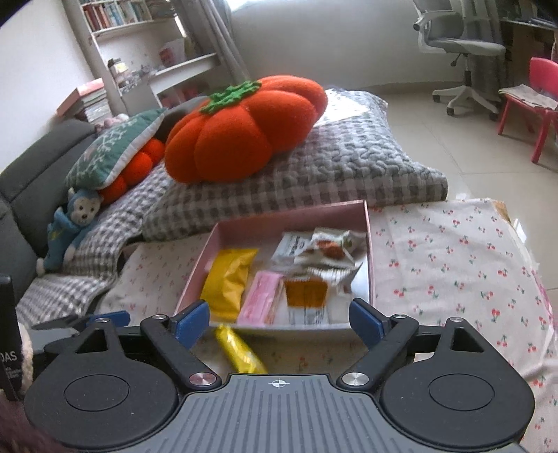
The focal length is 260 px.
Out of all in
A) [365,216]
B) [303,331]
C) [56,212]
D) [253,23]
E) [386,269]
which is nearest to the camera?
[303,331]

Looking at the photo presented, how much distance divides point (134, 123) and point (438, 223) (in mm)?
867

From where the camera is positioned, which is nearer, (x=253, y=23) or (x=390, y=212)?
(x=390, y=212)

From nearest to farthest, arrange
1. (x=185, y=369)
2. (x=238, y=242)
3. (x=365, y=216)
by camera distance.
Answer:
(x=185, y=369), (x=365, y=216), (x=238, y=242)

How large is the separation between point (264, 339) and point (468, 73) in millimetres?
1925

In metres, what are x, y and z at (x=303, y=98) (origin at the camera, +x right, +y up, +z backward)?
(0.044, 0.259, -0.421)

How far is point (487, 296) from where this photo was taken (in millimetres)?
236

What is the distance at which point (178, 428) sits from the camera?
0.04 metres

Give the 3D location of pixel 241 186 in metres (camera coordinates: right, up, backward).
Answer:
(-0.071, 0.100, -0.472)

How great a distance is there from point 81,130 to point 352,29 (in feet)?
6.34

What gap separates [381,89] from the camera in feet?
5.74

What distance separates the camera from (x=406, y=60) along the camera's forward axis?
1521 mm

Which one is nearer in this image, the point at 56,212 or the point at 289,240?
the point at 289,240

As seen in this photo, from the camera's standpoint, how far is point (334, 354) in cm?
26.3

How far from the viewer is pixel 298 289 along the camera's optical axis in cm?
28.2

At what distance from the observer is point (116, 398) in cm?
4.3

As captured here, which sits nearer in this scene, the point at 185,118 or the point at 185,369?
the point at 185,369

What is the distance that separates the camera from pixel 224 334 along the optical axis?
0.861ft

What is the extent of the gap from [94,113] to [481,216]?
149.4cm

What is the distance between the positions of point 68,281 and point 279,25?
2.12 meters

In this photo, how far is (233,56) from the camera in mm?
1623

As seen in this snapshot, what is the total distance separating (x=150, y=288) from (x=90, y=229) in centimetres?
37.7

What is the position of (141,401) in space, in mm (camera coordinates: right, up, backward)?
(-31, -36, -44)
